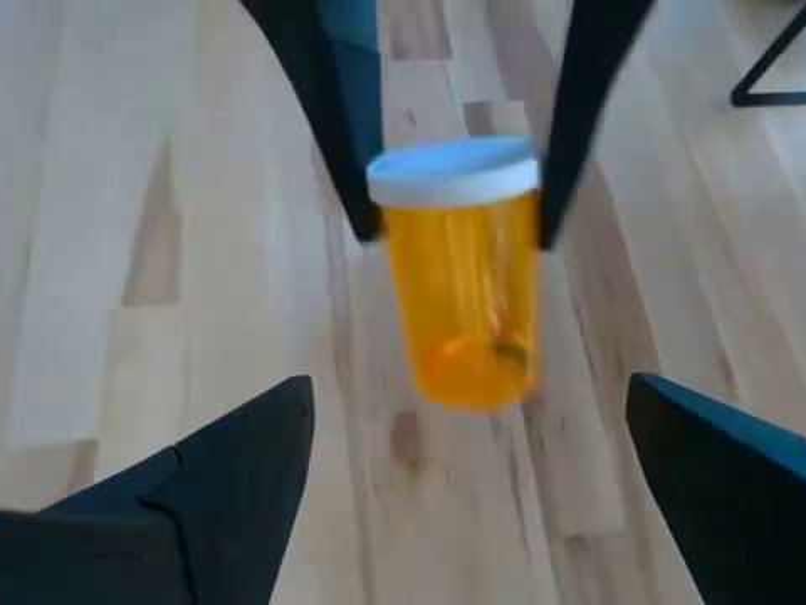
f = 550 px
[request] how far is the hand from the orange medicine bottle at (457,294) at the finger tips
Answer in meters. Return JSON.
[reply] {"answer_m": 0.033}
